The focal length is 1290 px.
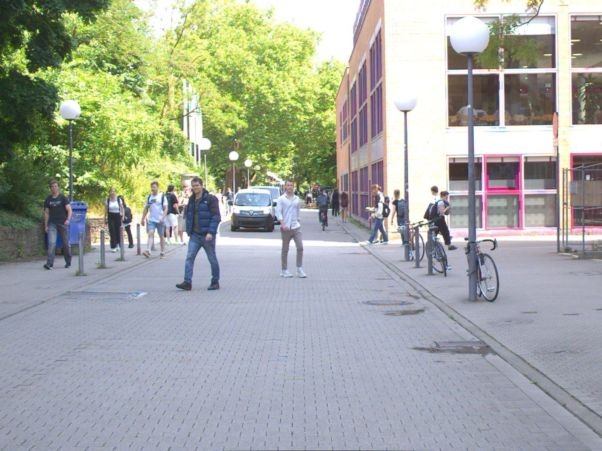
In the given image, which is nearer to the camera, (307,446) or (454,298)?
(307,446)

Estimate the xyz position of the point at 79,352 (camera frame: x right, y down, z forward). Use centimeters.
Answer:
(-218, 125, 1273)

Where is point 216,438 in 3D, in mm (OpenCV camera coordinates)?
(-531, 1332, 8108)

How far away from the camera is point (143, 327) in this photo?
15036 mm

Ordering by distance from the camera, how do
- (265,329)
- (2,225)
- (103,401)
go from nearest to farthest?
(103,401) < (265,329) < (2,225)

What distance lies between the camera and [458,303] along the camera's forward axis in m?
18.1

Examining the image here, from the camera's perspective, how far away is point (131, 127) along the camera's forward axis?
137 ft

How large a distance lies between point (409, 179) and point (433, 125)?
6.38ft

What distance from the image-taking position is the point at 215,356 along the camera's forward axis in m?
12.5

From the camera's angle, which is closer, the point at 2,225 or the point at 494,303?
the point at 494,303

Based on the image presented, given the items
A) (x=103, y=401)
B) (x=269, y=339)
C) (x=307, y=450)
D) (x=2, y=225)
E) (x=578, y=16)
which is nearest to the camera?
(x=307, y=450)

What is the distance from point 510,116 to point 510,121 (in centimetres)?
15

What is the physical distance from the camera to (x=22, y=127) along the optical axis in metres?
30.6

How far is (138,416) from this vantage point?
8970 mm

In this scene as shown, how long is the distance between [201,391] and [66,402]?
111 cm

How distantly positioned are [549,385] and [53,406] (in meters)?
3.90

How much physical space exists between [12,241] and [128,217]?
18.8ft

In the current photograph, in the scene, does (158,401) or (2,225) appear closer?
(158,401)

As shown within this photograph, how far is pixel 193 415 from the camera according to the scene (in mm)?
9031

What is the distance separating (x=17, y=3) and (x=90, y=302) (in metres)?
11.2

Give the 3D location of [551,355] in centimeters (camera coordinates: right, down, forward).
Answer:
(233, 121, 1202)

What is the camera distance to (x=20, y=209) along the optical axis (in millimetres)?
31990

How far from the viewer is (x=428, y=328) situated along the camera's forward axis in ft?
48.9
